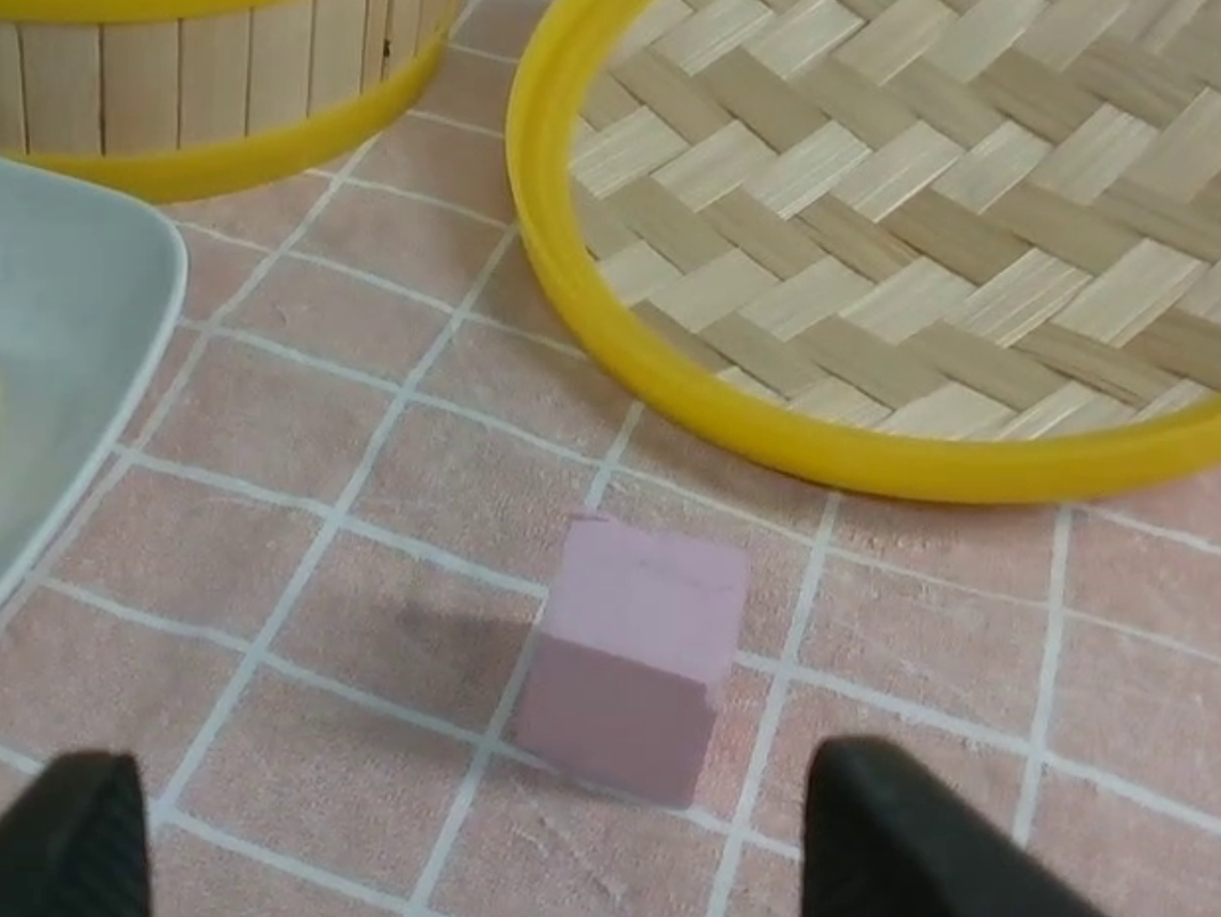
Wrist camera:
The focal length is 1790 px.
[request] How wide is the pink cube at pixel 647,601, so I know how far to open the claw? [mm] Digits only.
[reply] 33
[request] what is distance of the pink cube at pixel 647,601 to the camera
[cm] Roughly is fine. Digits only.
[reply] 32
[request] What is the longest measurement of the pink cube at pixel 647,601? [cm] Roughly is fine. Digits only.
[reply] 5
